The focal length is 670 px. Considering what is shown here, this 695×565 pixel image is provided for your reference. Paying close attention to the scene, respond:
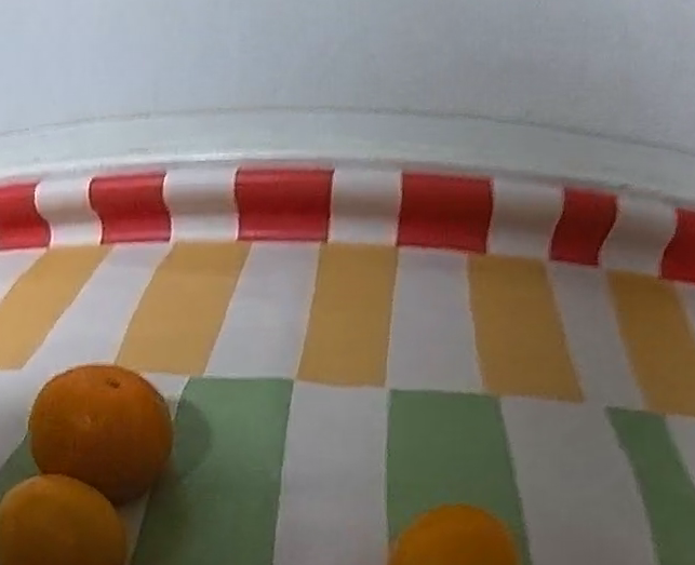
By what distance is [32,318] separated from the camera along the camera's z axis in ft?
0.87

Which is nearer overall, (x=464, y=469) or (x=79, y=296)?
(x=464, y=469)

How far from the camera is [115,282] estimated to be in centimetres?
29.2

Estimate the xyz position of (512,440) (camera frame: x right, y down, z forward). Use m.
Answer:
(0.054, 0.048, 0.206)

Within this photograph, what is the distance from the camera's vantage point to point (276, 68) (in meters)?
0.31

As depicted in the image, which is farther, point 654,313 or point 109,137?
point 109,137

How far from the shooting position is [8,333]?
10.09 inches

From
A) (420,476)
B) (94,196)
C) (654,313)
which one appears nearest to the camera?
(420,476)

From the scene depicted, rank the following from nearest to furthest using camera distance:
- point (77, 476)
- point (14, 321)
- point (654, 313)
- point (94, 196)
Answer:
point (77, 476) → point (14, 321) → point (654, 313) → point (94, 196)

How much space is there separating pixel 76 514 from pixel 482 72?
260mm

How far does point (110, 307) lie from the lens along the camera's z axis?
27.1 centimetres

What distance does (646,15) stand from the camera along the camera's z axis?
28.1cm

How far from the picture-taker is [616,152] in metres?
0.32

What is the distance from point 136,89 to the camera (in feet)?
1.02

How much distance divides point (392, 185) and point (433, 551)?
19.7 cm

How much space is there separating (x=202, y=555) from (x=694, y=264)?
0.909 ft

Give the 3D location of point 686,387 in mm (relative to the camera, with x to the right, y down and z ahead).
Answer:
(135, 31, 240)

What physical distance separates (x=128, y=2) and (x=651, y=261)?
276 mm

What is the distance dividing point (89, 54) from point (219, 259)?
12.5 centimetres

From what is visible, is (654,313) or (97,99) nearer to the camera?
(654,313)

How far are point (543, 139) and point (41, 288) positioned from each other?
247 millimetres

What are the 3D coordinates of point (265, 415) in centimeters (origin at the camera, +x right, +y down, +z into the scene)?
(-2.6, 4.3, 21.1)

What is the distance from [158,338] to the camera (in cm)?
25.0
